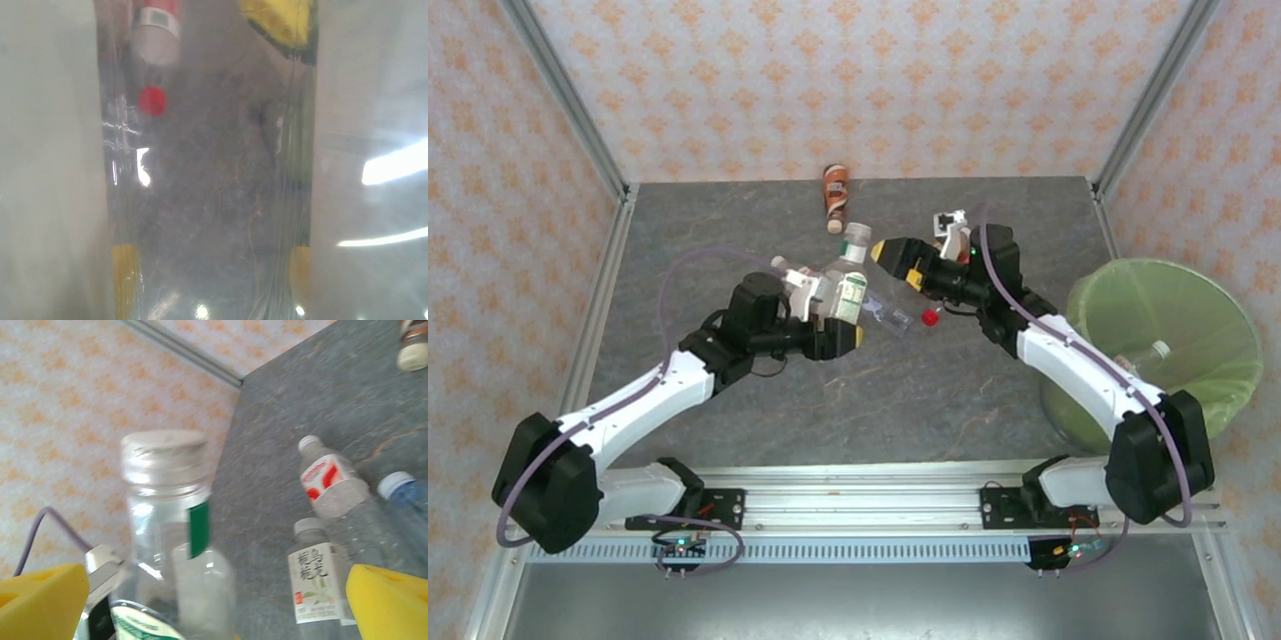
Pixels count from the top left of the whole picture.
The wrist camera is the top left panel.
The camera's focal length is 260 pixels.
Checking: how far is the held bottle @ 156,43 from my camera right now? The picture puts the held bottle @ 156,43 at a depth of 335 millimeters.
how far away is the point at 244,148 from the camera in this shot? The distance between the lens and the point at 244,148 is 436 millimeters.
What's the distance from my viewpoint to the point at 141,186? The camera's distance to the point at 141,186 comes out to 291 millimeters.
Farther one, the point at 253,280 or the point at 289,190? When the point at 253,280 and the point at 289,190 are compared by camera distance, the farther is the point at 289,190.
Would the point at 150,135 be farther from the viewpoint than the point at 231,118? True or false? False
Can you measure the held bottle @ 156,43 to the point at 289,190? The held bottle @ 156,43 and the point at 289,190 sit about 329 millimeters from each other.
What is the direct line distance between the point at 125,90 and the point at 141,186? The point at 125,90 and the point at 141,186 sit about 122 millimeters from each other.
